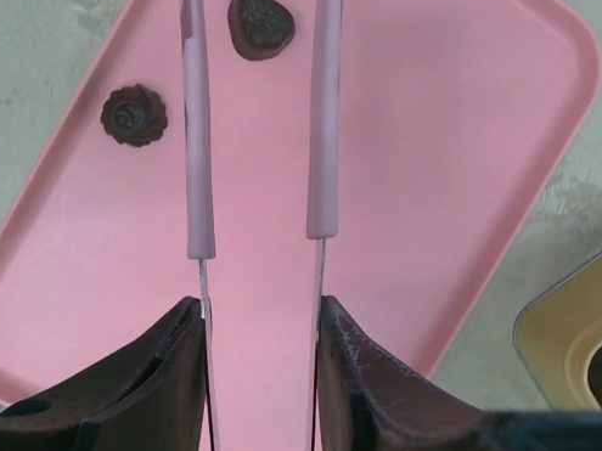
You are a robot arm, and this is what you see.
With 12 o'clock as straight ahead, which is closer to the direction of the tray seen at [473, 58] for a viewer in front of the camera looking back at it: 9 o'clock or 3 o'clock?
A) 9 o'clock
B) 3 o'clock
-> A)
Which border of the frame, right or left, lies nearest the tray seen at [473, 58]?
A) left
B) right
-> B)
